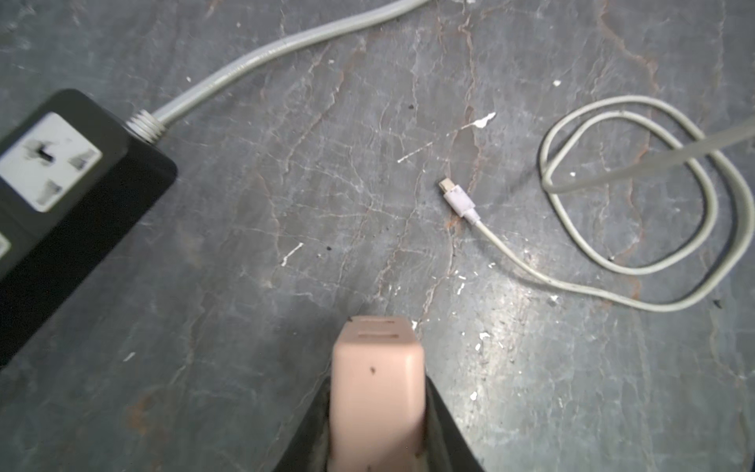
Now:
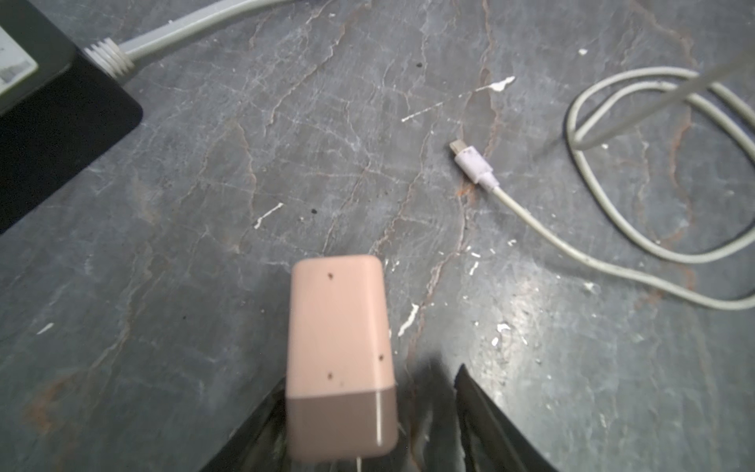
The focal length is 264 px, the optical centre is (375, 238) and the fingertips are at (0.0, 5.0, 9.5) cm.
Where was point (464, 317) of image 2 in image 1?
[453, 329]
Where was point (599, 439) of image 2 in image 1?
[557, 417]
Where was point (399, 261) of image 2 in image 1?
[400, 286]
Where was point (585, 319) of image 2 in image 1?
[550, 325]
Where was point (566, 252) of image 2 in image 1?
[534, 275]
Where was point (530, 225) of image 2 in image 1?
[506, 251]
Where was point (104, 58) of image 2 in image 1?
[142, 128]
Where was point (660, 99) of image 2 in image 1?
[623, 126]
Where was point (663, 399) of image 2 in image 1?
[608, 384]
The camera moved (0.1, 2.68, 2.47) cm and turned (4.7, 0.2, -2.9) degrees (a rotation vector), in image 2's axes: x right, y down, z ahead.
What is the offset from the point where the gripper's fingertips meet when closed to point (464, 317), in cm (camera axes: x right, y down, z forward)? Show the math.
Same point in image 1: (453, 329)
Lens distortion: small
With the camera's turn undone = (453, 329) rotated by (-4.7, -0.2, 2.9) degrees = (449, 358)
Parallax in y = 358 - 317 = 41 px
Pixels from centre = 358 - 238 = 120 px
Depth = (focal length * move down - pixels from centre * move ahead) / parallax = (264 * 2.68 - 120 * 2.47) / 41 = (707.52 - 296.4) / 41 = 411.12 / 41 = 10.0 cm
Right of the camera ≈ 3.4 cm
Down from the camera ≈ 2.8 cm
Offset = (right, down, depth) - fingertips = (3.4, 2.8, 10.0) - (0.0, 5.0, 9.5) = (3.4, -2.2, 0.5) cm
If I closed now, would that point be between the fingertips? maybe
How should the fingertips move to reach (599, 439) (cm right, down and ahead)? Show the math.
Same point in image 1: (557, 417)
Lens distortion: small
With the camera's turn undone = (557, 417) rotated by (-4.7, -0.2, 2.9) degrees = (557, 460)
Parallax in x = 557 - 599 = -42 px
Pixels from centre = 557 - 375 = 182 px
Depth = (focal length * move right - pixels from centre * move ahead) / parallax = (264 * 0.1 - 182 * 2.47) / (-42) = (26.4 - 449.54) / (-42) = -423.14 / (-42) = 10.1 cm
Right of the camera ≈ 8.6 cm
Down from the camera ≈ 7.2 cm
Offset = (right, down, depth) - fingertips = (8.6, 7.2, 10.1) - (0.0, 5.0, 9.5) = (8.6, 2.2, 0.6) cm
If I closed now, would that point be between the fingertips? no
